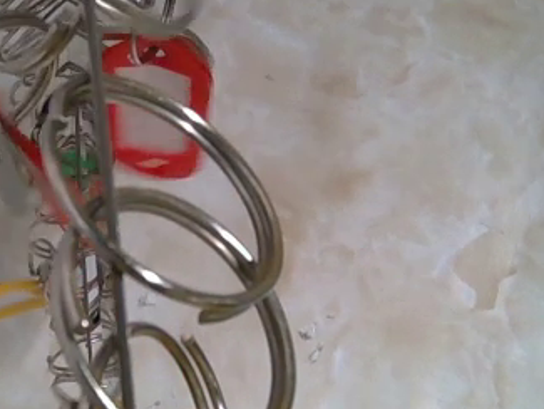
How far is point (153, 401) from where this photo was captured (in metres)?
0.268

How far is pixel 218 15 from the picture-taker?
399 millimetres

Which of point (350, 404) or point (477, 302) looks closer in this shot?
point (350, 404)

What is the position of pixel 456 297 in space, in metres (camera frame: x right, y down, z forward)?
(0.086, 0.044, 0.332)

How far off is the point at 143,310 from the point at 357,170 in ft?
0.459

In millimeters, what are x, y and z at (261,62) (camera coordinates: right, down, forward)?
(-7, -82, 386)

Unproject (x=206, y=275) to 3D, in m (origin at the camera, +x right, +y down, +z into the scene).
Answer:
(-0.031, 0.033, 0.305)

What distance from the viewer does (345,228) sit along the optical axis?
338 millimetres

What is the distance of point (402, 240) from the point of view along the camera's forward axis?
1.122 feet

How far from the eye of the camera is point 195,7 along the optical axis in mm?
383

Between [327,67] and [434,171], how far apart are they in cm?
8.6

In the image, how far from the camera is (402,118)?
0.387 metres

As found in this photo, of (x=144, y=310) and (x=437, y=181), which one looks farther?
(x=437, y=181)

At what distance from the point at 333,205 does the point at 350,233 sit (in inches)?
0.69

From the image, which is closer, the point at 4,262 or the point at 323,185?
the point at 4,262

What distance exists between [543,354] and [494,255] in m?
0.051

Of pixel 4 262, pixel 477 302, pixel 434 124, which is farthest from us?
pixel 434 124

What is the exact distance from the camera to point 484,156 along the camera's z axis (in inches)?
15.19

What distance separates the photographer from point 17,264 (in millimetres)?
284

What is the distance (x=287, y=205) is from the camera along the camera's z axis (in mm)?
337

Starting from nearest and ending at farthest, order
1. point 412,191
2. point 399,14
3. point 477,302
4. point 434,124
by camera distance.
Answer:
point 477,302
point 412,191
point 434,124
point 399,14

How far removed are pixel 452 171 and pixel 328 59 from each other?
9.6 centimetres

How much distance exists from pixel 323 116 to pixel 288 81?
30 mm
